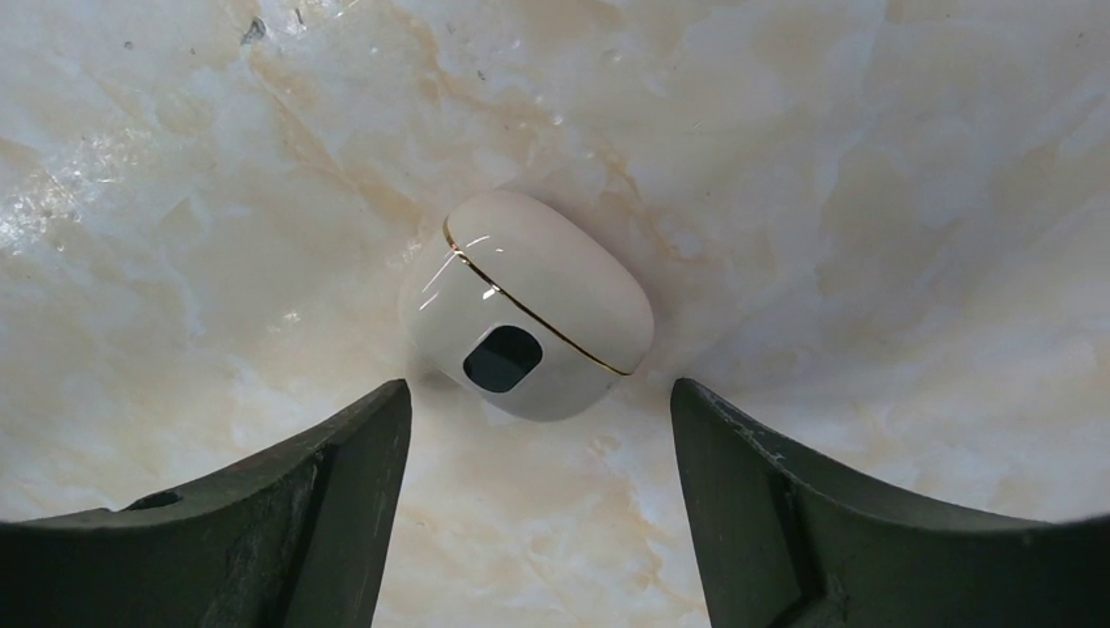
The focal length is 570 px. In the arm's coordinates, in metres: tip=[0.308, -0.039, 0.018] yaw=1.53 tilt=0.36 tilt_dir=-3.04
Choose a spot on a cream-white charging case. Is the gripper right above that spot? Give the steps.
Cream-white charging case: at (525, 310)
Where the gripper would land: (540, 396)
Gap right in the picture ≈ -0.002 m
Gap up in the picture ≈ 0.033 m
Picture right, in the arm's axes = (cos(yaw), sin(yaw)) = (cos(1.53), sin(1.53)) = (0.041, 0.999)
Picture up, in the arm's axes = (-sin(yaw), cos(yaw)) = (-0.999, 0.041)
Move = gap right × picture right + gap up × picture up = -0.002 × (0.041, 0.999) + 0.033 × (-0.999, 0.041) = (-0.033, -0.001) m
Target = tip + move = (0.308, -0.039) + (-0.033, -0.001) = (0.275, -0.040) m
Distance to move = √((-0.033)² + (-0.001)²) = 0.033 m
Lined up (within 0.02 m)? 0.033 ≥ 0.02, so no
